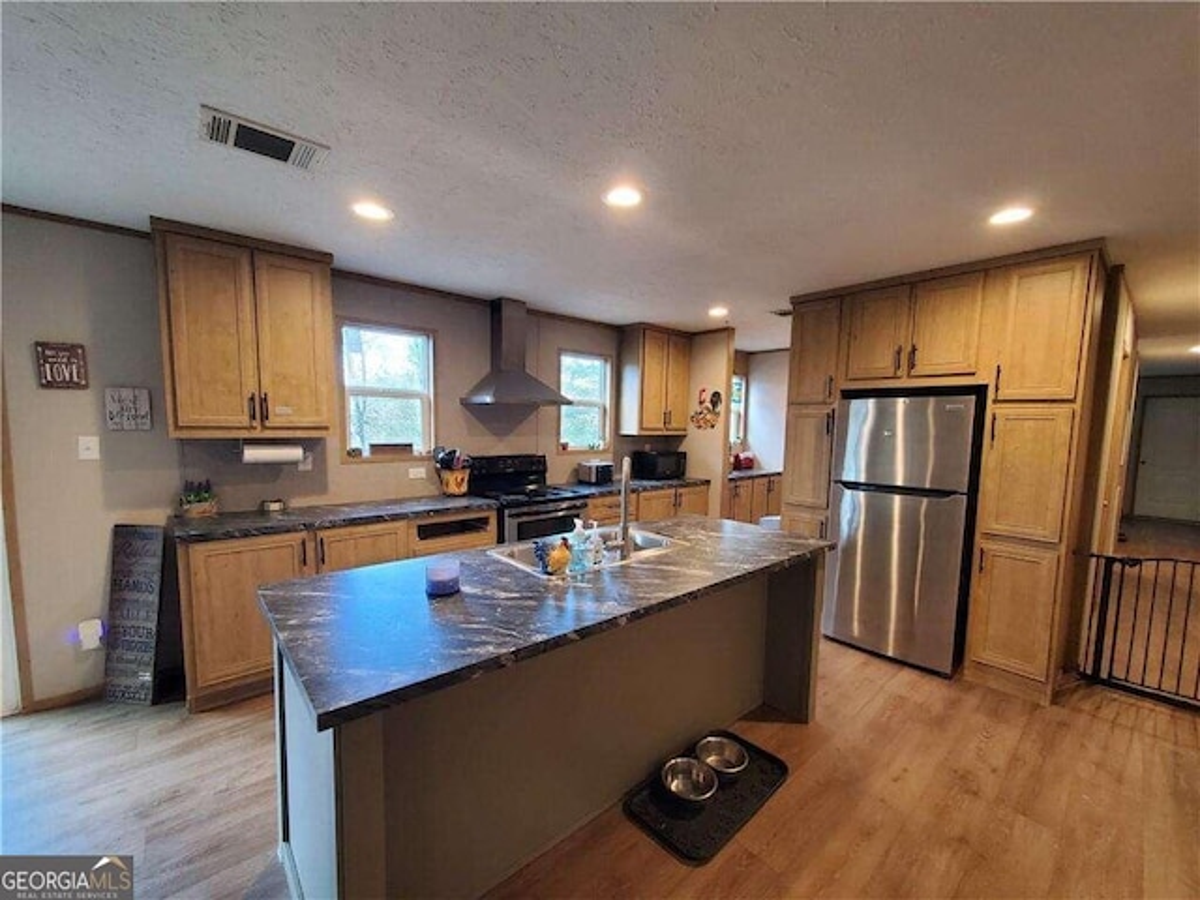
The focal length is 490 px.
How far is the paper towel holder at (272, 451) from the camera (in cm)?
287.1
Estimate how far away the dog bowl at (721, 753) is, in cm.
216.4
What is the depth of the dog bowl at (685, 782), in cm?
200.0
